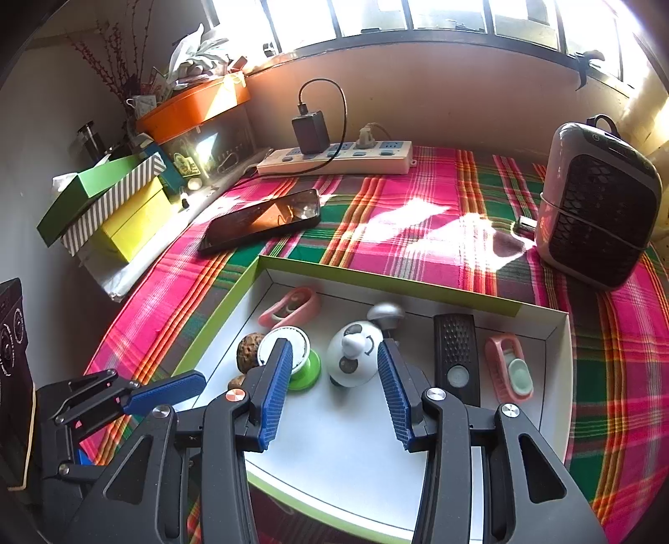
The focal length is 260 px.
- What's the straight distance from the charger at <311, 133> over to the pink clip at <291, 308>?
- My estimate is 28.7 cm.
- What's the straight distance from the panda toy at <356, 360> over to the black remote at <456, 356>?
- My estimate is 5.9 cm.
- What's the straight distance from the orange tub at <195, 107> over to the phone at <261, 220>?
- My estimate is 29.6 cm.
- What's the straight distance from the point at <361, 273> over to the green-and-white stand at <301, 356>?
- My estimate is 6.7 cm.
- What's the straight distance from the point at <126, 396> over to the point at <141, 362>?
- My estimate is 12.1 cm.
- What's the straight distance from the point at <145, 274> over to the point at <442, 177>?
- My estimate is 44.3 cm.
